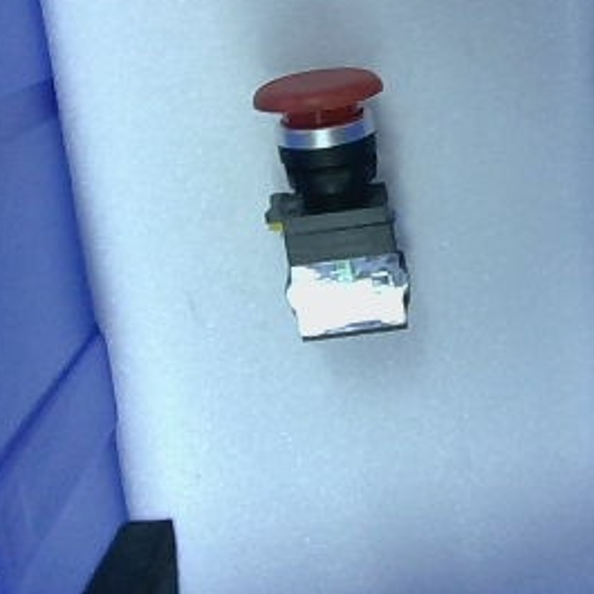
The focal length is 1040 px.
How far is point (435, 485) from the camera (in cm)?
34.3
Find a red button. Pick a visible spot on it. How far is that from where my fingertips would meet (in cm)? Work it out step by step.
Where the fingertips would meet: pixel (503, 539), depth ~ 16.0 cm
Red button: pixel (323, 97), depth ~ 29.6 cm
Ahead = object depth - fingertip depth = 29.6 - 16.0 = 13.6 cm
Right of the fingertips ~ -4.1 cm
Down from the fingertips ~ -7.7 cm
Distance = sqrt(ahead**2 + right**2 + down**2) = sqrt(13.6**2 + (-4.1)**2 + (-7.7)**2) = 16.2 cm
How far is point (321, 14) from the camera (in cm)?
30.9
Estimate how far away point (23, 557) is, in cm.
26.4
